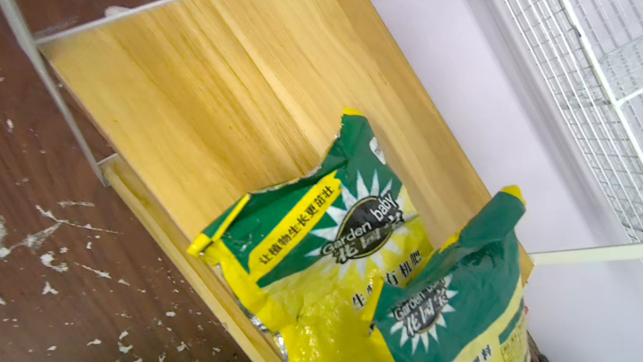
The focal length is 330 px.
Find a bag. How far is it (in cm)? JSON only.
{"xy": [317, 235], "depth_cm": 14.2}
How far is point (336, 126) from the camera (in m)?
0.215
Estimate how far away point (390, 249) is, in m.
0.169
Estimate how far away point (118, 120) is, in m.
0.155
